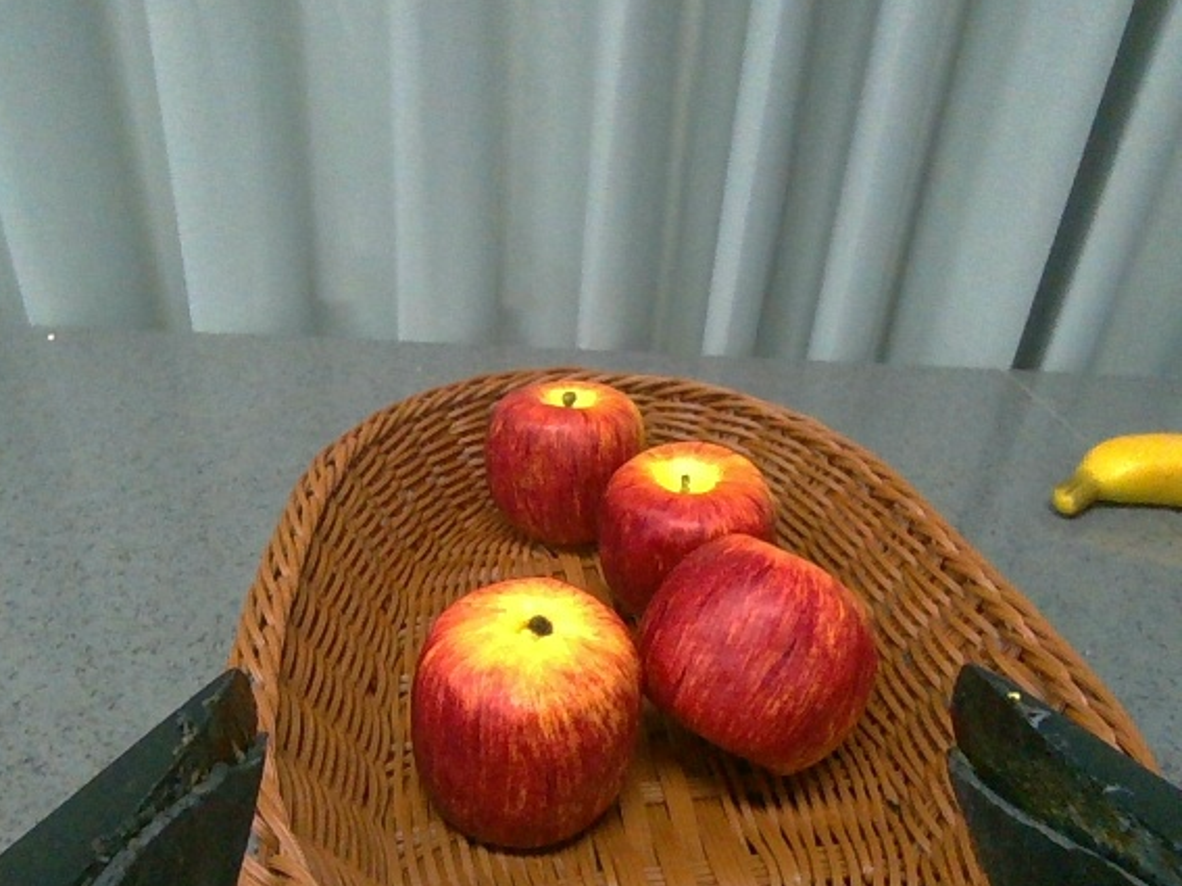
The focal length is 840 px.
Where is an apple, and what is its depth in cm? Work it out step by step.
Location: (526, 680)
Endpoints: (526, 578), (526, 847)
Apparent size = 847 − 578 = 269 px
Real size ≈ 7.6 cm
Distance from the camera = focal length × real size ÷ apparent size = 840 × 7.6 ÷ 269 = 23.7 cm
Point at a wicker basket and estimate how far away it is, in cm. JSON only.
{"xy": [726, 876], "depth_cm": 23.5}
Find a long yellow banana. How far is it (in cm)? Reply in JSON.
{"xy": [1133, 470], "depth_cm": 44.4}
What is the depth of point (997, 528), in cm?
43.3
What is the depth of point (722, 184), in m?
0.613
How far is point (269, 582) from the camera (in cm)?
26.2
